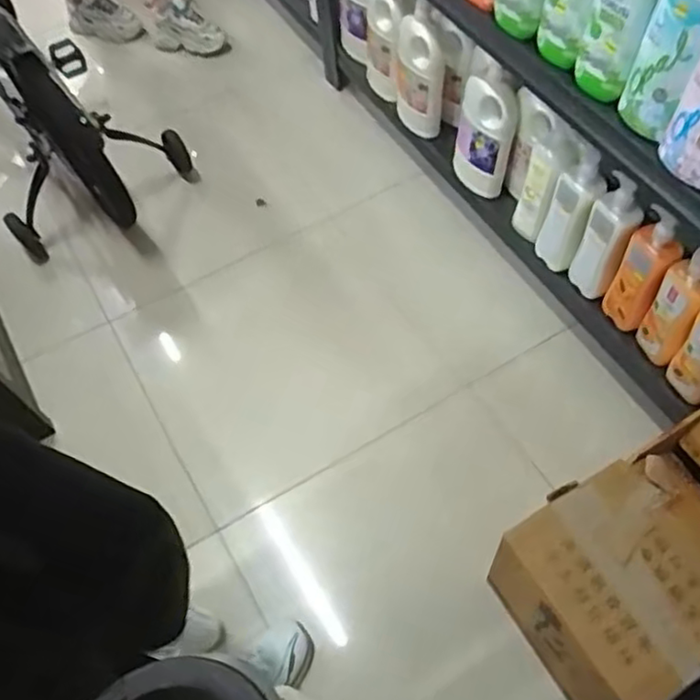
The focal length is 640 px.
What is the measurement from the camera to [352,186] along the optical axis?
65.38 inches

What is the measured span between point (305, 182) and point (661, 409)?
3.413 feet

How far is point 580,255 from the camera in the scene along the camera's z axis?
1244 mm

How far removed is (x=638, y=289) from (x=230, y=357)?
2.865 ft

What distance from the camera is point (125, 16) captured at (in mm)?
1978

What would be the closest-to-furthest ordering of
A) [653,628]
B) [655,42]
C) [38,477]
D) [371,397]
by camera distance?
[38,477], [653,628], [655,42], [371,397]

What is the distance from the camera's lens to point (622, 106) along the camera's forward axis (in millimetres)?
970

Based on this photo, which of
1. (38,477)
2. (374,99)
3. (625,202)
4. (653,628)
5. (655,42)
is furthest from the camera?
(374,99)

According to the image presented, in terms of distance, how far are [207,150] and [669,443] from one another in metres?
1.388

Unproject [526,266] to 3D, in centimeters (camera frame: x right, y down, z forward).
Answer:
(37.7, -17.3, 135.8)

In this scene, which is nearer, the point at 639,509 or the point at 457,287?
the point at 639,509

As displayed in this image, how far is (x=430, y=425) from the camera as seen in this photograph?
56.54 inches

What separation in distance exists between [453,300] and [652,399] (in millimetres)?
514

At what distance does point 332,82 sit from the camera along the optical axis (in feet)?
6.034

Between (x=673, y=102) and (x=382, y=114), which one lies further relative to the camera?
(x=382, y=114)

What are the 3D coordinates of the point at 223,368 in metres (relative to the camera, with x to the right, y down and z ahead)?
(-0.279, 0.048, 1.475)

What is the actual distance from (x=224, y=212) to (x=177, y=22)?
583mm

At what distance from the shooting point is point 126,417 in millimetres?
1390

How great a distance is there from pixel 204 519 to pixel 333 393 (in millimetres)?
392

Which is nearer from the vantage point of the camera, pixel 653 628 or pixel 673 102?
pixel 653 628

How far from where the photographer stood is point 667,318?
111.2cm

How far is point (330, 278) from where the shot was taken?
1.569 metres

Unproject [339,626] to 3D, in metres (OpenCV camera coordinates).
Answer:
(-0.020, 0.569, 1.273)
